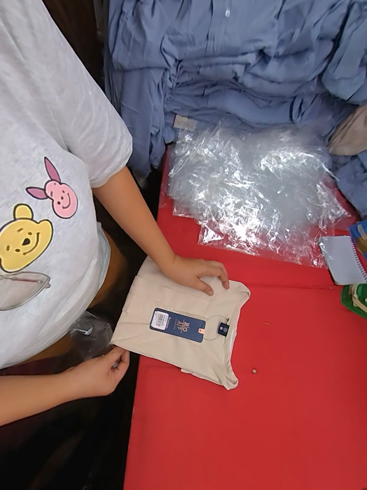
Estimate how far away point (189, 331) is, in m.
0.43
